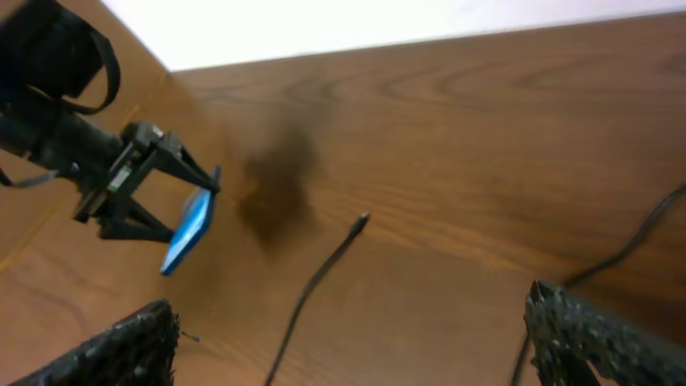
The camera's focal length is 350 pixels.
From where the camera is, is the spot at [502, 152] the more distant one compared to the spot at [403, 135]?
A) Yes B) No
B
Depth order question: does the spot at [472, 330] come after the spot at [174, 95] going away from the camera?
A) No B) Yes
A
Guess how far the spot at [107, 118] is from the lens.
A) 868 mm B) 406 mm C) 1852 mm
A
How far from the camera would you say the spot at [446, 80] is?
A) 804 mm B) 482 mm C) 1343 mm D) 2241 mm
B
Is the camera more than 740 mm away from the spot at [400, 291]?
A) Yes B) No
B
